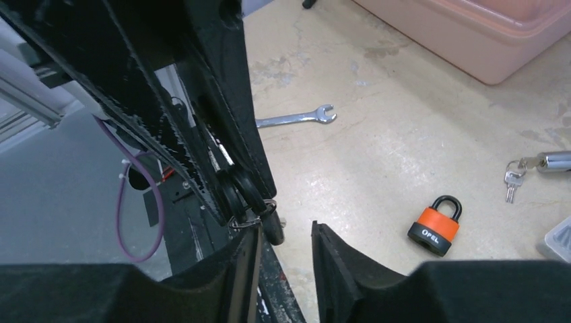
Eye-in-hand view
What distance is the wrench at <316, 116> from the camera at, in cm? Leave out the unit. 47.5
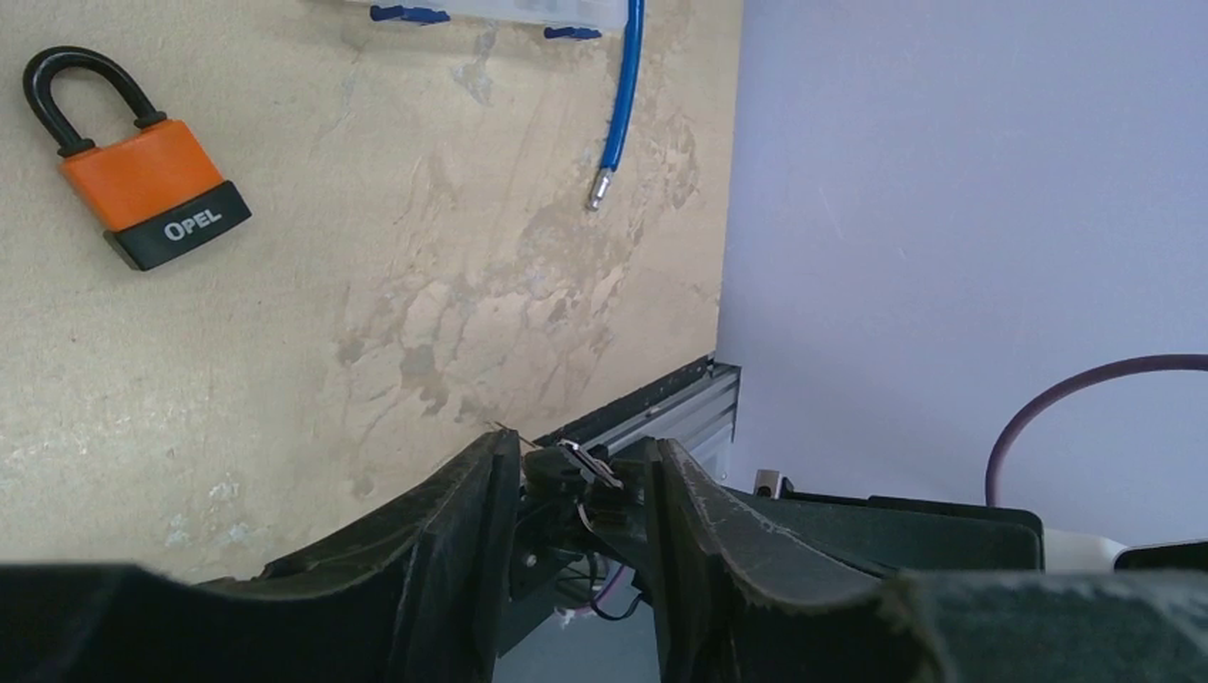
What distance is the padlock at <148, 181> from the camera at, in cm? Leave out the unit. 21.6
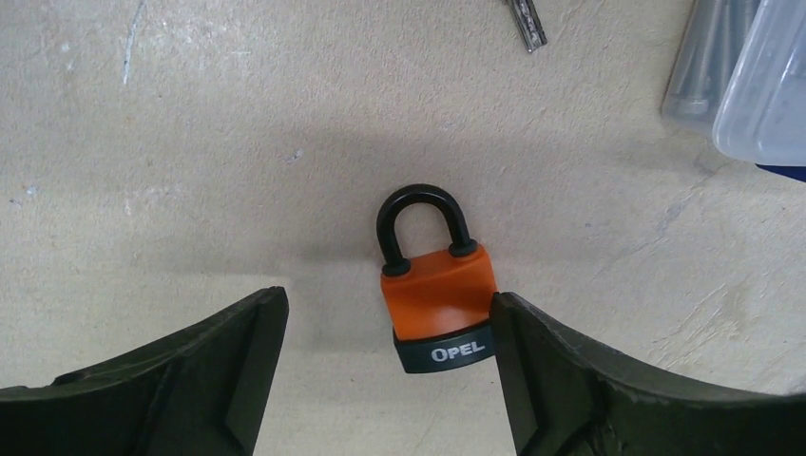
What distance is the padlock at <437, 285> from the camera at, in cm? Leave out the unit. 15.4
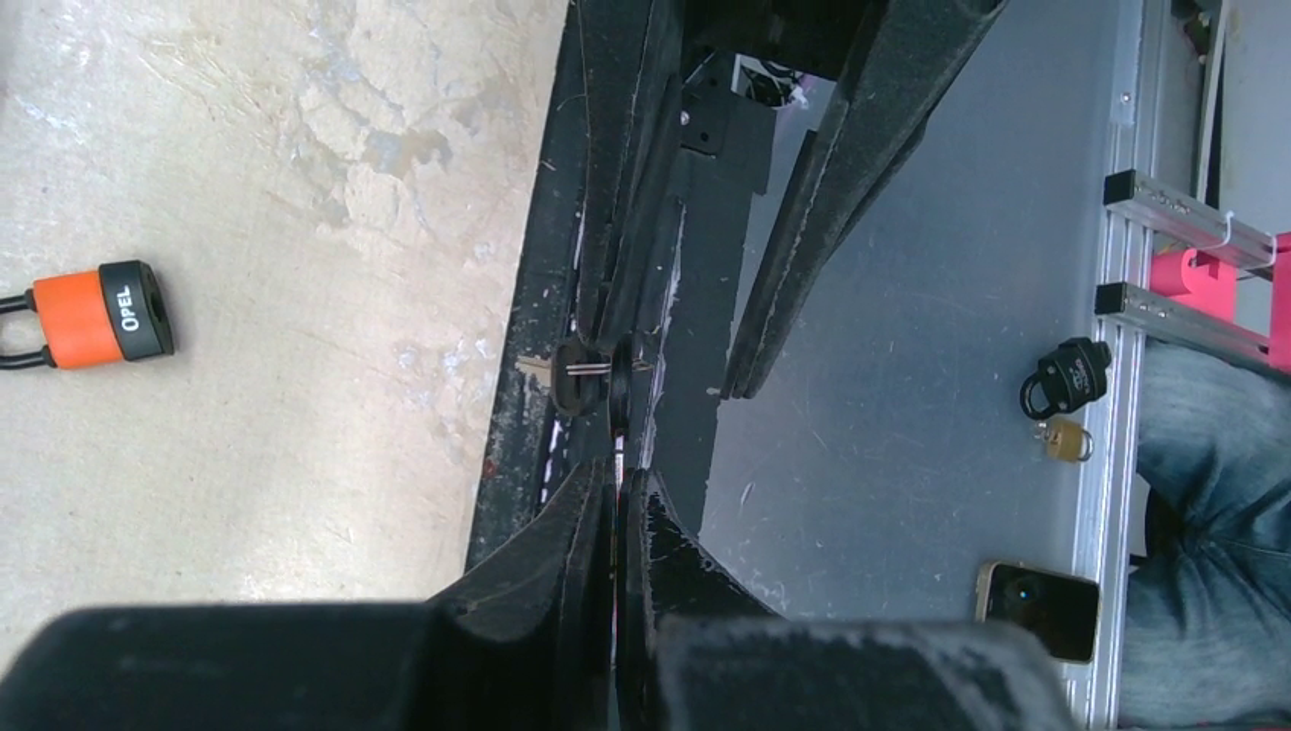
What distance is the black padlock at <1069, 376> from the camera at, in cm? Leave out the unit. 57.7
